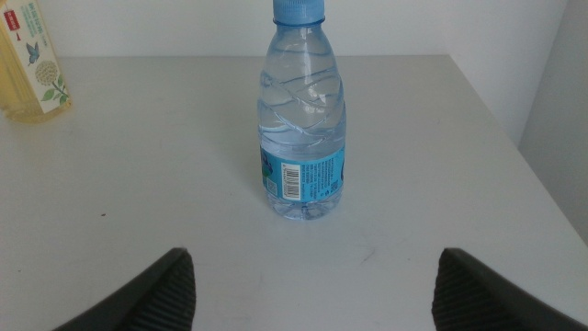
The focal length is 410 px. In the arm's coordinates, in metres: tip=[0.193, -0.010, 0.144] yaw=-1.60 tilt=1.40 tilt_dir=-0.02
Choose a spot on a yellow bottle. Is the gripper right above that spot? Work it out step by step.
Yellow bottle: pixel (28, 64)
Where the gripper would land: below the image
Error right in the image ~ -0.285 m
Error up in the image ~ 0.338 m
Image right, in the arm's axes = (cos(yaw), sin(yaw)) = (cos(-1.60), sin(-1.60)) = (-0.029, -1.000)
Image up, in the arm's axes = (-sin(yaw), cos(yaw)) = (1.000, -0.029)
Move = error right * image right + error up * image up = -0.285 * (-0.029, -1.000) + 0.338 * (1.000, -0.029) = (0.346, 0.275) m
New position = tip + move = (0.193, -0.010) + (0.346, 0.275) = (0.539, 0.265) m
Length of the move = sqrt(0.346**2 + 0.275**2) = 0.442 m
Lined up (within 0.02 m)? 0.442 >= 0.02, so no
